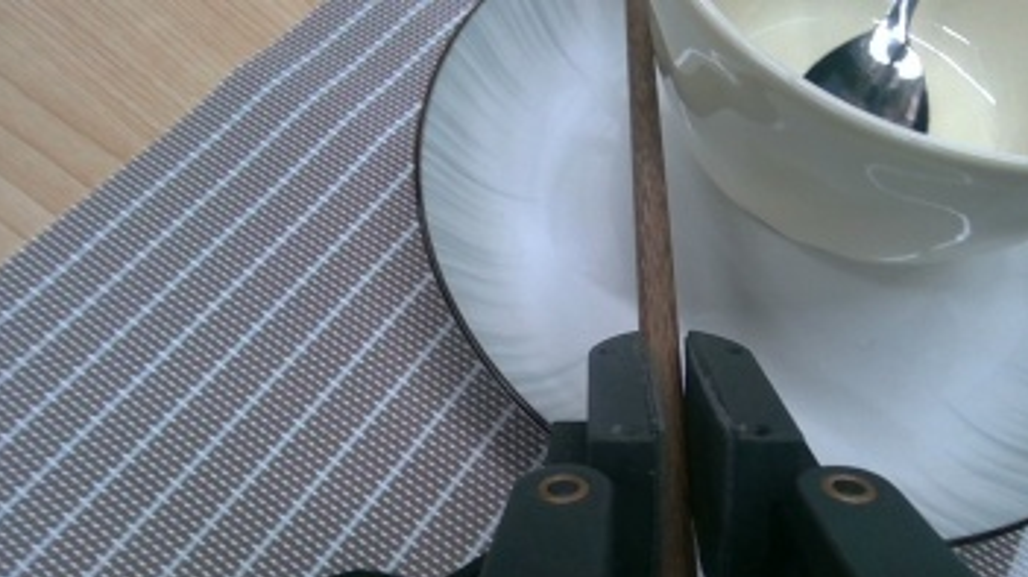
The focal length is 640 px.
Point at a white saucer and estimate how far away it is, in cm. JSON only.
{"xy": [976, 373], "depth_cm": 15.2}
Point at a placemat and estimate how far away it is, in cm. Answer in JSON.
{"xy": [262, 432], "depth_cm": 14.7}
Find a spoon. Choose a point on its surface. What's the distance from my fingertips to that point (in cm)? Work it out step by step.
Where the fingertips would meet: at (658, 387), depth ≈ 11.2 cm
Spoon: at (871, 71), depth ≈ 14.8 cm
Forward = object depth - fingertip depth = 14.8 - 11.2 = 3.6 cm
Right of the fingertips ≈ 5.3 cm
Down from the fingertips ≈ -7.2 cm
Total distance = sqrt(forward^2 + right^2 + down^2) = sqrt(3.6^2 + 5.3^2 + (-7.2)^2) = 9.6 cm
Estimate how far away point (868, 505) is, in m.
0.068
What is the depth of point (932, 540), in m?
0.062
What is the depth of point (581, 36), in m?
0.177
